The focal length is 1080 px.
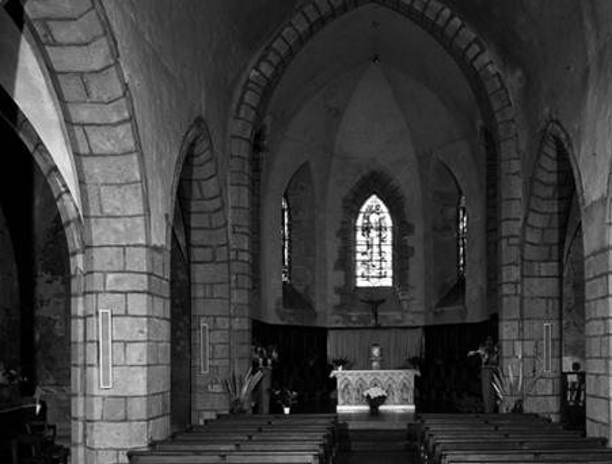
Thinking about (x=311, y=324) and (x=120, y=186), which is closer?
(x=120, y=186)

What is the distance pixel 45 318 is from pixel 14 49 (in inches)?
314

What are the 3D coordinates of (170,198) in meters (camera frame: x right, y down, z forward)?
(-1.44, -0.35, 11.58)

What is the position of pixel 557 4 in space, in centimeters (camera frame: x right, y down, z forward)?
(281, -255, 1197)

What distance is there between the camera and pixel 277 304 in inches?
862

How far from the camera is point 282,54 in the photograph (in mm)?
15994

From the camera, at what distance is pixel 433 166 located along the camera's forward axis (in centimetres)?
2324

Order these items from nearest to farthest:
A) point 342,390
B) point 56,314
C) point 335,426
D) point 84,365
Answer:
point 84,365 → point 335,426 → point 56,314 → point 342,390

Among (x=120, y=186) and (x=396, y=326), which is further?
(x=396, y=326)

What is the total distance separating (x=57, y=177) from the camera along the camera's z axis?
10807mm

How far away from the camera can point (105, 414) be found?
10.4 m

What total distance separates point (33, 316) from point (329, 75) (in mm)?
7894

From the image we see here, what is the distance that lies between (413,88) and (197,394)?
9.57 meters

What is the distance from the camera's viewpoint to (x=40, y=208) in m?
16.7

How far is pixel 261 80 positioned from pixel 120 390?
677 centimetres

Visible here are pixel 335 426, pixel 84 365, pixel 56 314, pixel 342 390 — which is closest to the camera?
pixel 84 365

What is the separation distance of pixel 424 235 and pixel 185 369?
26.1 feet

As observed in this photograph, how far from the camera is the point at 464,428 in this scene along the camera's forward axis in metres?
11.5

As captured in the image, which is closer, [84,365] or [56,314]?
[84,365]

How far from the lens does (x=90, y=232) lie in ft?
34.5

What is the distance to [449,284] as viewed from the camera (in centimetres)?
2310

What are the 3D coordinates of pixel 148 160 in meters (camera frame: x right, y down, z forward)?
(-1.52, -0.69, 10.59)

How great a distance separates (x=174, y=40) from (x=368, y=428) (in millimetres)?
7520
